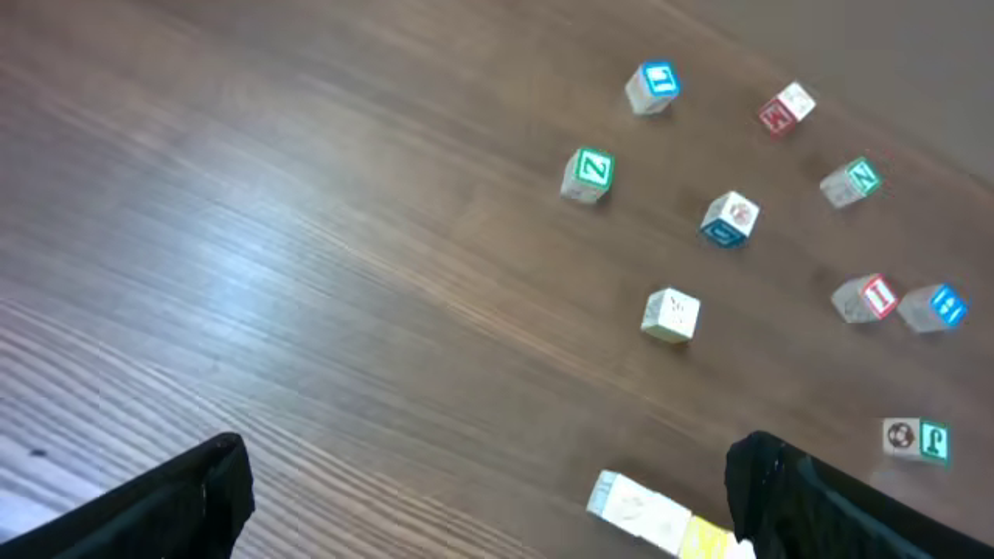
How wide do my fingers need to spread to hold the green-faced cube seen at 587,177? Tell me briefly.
About 1.4 inches.
